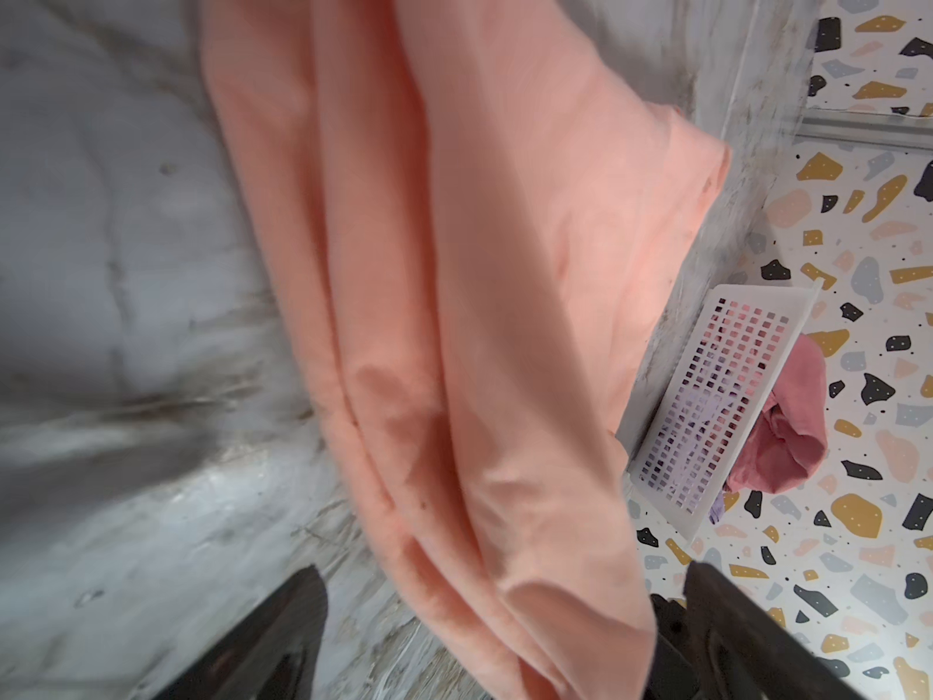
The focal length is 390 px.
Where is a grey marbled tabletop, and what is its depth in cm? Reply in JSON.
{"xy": [87, 242], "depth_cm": 6.5}
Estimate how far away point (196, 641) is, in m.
0.113
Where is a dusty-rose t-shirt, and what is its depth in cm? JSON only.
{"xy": [793, 423], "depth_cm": 52.8}
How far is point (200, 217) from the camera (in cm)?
7.6
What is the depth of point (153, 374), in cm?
8.0
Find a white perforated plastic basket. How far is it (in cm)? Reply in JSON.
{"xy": [760, 296], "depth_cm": 45.8}
